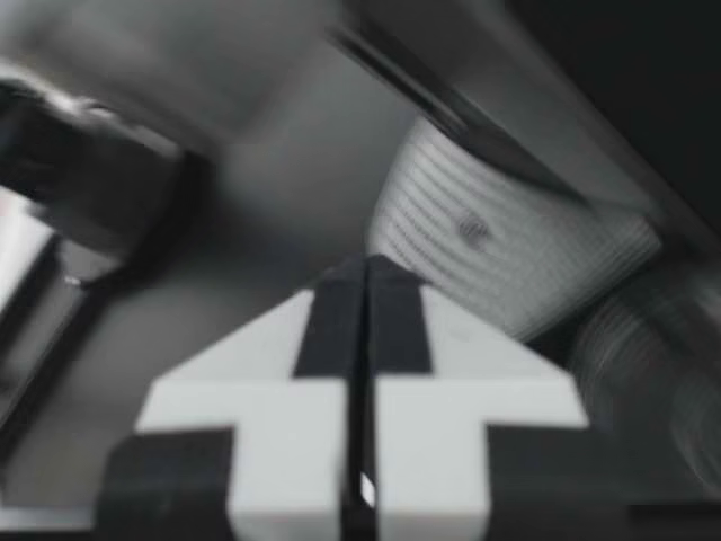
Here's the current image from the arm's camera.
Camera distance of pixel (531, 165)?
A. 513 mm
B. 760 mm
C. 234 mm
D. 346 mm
D.
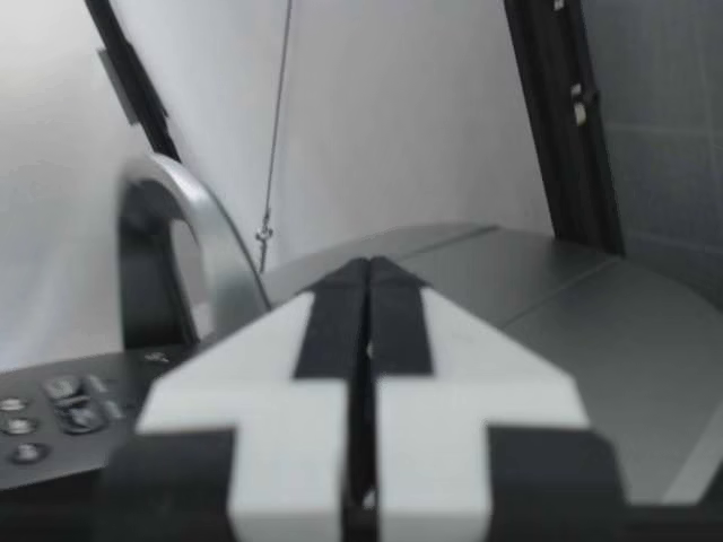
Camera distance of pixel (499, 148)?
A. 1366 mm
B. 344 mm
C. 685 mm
B.
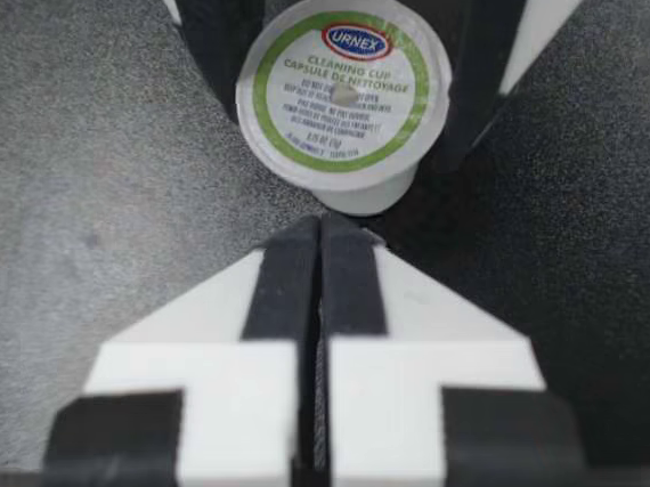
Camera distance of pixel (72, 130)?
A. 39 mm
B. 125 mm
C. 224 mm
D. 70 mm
C.
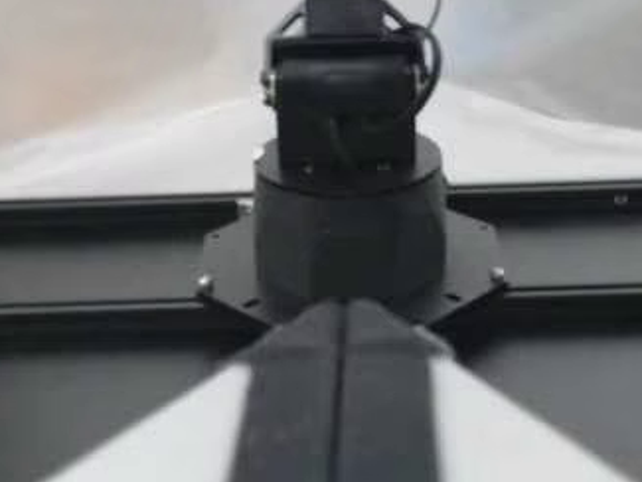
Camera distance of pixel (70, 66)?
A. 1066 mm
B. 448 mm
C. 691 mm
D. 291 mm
A.
